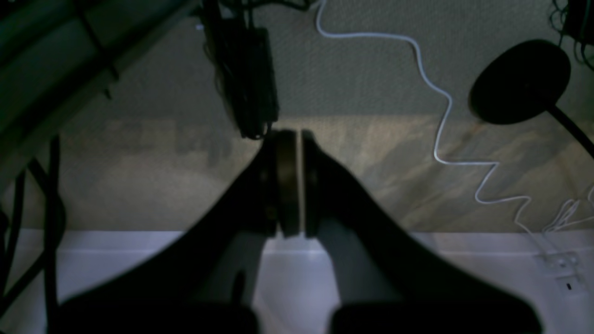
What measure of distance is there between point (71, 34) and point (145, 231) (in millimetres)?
1186

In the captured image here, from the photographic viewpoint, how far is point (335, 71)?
0.585 meters

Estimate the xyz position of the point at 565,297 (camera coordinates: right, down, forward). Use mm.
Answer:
(1110, 539, 1028)

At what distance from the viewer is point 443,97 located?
0.640m

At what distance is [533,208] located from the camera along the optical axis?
3.299 ft

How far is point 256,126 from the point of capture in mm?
673

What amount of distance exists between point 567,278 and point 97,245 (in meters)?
2.047

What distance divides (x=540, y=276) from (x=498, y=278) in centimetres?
18.1

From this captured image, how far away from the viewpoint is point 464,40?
53.9 centimetres

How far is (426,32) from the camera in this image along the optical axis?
52.6cm

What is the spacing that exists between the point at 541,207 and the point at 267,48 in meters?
1.211

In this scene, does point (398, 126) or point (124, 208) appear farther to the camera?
point (124, 208)

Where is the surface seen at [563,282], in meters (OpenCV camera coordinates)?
(1.126, 0.488, 1.056)

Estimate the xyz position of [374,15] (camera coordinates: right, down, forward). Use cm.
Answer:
(15.2, -30.0, 49.9)

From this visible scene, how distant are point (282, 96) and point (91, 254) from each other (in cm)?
115.7

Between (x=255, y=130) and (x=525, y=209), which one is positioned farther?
(x=525, y=209)

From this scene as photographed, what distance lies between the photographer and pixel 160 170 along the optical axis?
0.857 metres

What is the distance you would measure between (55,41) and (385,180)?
0.850m

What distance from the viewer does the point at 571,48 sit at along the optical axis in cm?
54.7

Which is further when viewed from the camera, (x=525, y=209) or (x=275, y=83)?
(x=525, y=209)

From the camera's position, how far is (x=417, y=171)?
2.745 feet
